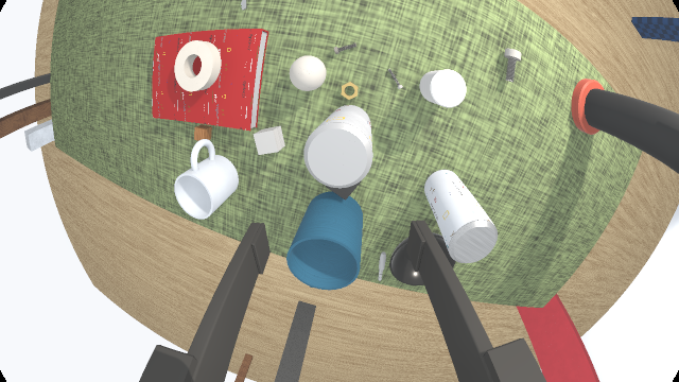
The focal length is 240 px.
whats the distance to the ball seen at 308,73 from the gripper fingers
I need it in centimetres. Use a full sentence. The ball seen at 308,73 lies roughly 18 cm from the fingertips.
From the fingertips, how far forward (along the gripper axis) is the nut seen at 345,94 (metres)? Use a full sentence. Along the tool axis, the nut seen at 345,94 sits beyond the tool tip by 0.17 m.
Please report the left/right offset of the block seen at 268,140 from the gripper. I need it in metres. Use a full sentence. The left/right gap between the gripper fingers and the block seen at 268,140 measures 0.09 m left.
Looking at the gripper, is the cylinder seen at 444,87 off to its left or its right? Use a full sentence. To center on the cylinder seen at 444,87, the arm must translate right.
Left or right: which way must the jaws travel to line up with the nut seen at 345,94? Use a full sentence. With the gripper as reference, the nut seen at 345,94 sits to the right.
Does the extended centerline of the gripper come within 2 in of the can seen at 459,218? nope
